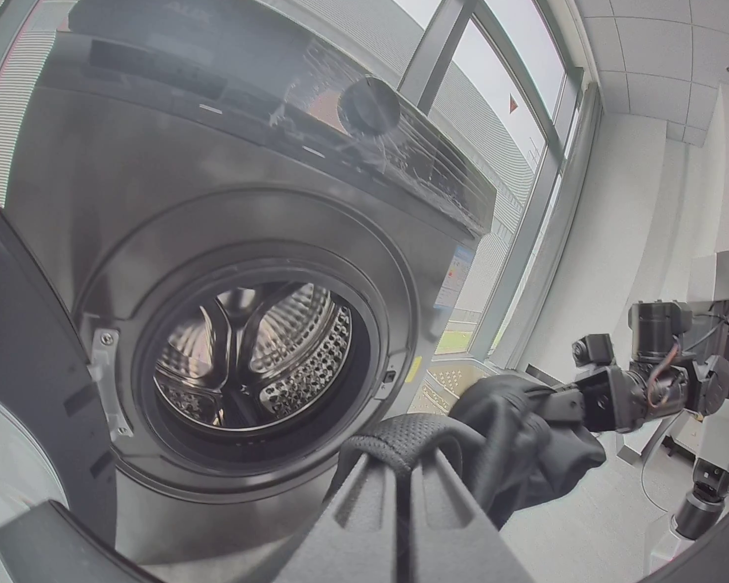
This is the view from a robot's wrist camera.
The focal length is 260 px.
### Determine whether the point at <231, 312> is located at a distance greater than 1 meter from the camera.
No

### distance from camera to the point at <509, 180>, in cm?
About 148.5 centimeters

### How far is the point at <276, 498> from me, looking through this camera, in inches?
About 14.0 inches

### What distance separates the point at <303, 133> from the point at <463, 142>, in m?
About 1.227 meters

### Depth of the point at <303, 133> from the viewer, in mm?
About 203 millimeters

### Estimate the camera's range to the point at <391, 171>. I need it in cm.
About 26.4 centimeters

